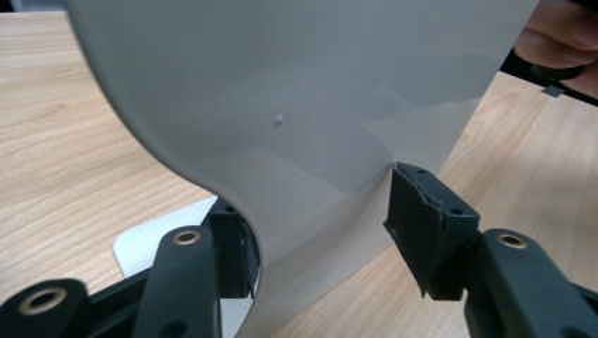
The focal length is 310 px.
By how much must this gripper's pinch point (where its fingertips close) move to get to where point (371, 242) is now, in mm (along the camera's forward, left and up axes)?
(42, -26, -35)

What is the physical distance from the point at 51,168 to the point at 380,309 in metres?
0.204

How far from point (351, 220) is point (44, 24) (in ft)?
1.400

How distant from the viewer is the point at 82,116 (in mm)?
227

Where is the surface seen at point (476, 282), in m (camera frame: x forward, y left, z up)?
(0.068, -0.040, -0.025)

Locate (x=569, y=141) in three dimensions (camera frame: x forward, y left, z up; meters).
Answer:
(0.337, -0.299, 0.031)

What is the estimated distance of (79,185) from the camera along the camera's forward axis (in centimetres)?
17.7

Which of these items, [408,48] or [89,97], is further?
[89,97]

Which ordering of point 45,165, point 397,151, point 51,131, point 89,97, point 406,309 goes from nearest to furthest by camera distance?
point 397,151 < point 406,309 < point 45,165 < point 51,131 < point 89,97

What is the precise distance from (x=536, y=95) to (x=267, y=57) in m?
0.538

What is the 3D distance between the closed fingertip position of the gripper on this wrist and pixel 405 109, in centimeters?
3.6

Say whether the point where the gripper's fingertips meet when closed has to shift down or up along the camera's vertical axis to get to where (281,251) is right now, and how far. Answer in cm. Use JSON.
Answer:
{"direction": "down", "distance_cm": 2.1}

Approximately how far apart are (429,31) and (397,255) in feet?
0.433

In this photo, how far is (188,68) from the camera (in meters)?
0.043

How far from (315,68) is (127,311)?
2.38 inches

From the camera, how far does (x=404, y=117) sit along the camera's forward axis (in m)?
0.092

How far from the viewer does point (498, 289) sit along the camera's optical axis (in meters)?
0.056

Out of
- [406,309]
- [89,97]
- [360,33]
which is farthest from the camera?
[89,97]

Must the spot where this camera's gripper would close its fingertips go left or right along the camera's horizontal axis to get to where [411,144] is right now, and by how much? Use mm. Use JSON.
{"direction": "right", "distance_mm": 30}

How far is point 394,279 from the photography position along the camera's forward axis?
16.3cm

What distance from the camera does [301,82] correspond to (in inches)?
2.29

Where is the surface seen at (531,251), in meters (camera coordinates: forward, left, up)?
(0.063, -0.048, -0.017)

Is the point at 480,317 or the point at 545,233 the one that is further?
the point at 545,233

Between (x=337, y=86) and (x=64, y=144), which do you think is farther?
(x=64, y=144)

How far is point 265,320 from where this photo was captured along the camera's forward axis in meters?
0.101

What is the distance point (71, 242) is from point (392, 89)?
0.162 m

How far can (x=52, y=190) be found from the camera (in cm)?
17.0
